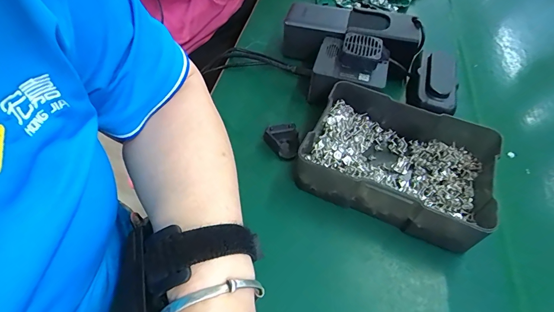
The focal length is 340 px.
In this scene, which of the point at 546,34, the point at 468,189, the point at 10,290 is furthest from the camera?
the point at 546,34

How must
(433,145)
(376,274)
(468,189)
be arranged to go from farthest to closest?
(433,145) > (468,189) > (376,274)

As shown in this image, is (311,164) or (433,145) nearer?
(311,164)

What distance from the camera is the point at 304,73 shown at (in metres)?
0.39

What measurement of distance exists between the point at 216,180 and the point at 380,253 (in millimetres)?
149

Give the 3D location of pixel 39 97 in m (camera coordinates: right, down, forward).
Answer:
(-0.115, -0.029, 0.166)

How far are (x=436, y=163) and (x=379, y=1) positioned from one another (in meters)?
0.29

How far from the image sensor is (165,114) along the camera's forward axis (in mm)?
266

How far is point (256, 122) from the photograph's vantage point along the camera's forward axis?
1.210 ft

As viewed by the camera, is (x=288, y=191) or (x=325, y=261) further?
(x=288, y=191)

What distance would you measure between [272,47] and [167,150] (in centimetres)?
25.4

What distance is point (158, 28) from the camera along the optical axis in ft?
0.86

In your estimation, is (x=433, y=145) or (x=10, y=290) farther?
(x=433, y=145)

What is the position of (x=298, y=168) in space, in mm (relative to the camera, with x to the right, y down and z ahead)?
(19, 11, 298)

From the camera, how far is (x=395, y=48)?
38.4cm

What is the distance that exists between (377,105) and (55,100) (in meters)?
0.28

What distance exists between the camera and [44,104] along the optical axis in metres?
0.17

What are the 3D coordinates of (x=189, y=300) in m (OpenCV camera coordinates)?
(-0.048, 0.080, 0.189)

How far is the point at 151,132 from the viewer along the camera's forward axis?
0.850ft

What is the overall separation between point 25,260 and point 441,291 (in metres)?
0.27

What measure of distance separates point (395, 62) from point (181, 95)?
24.7 centimetres

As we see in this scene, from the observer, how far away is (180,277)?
194mm

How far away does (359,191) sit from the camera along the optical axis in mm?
286
